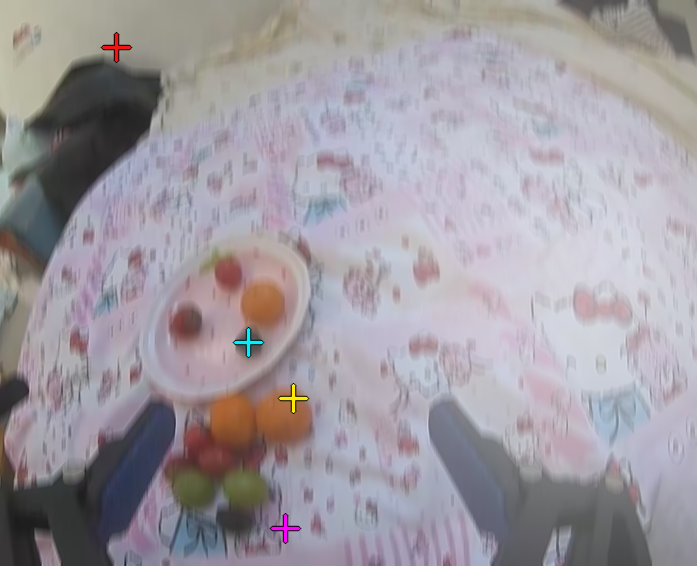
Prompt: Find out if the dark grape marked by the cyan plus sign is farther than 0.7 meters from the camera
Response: no

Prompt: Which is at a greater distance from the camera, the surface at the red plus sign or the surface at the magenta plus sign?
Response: the surface at the red plus sign

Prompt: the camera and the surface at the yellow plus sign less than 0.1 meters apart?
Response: no

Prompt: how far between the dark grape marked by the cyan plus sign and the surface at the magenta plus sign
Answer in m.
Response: 0.170 meters

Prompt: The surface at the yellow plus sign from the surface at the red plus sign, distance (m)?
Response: 1.724 meters

